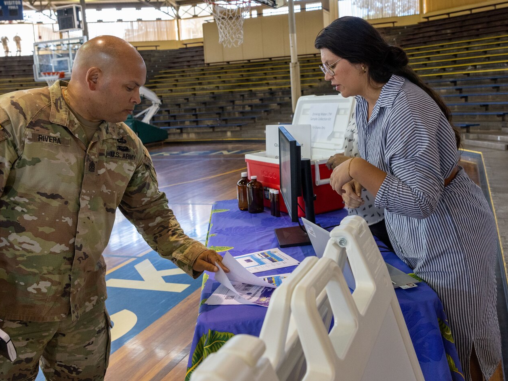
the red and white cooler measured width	0.64 m
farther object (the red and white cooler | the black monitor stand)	the red and white cooler
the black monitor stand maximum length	0.33 m
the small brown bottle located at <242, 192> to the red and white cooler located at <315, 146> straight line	0.54 m
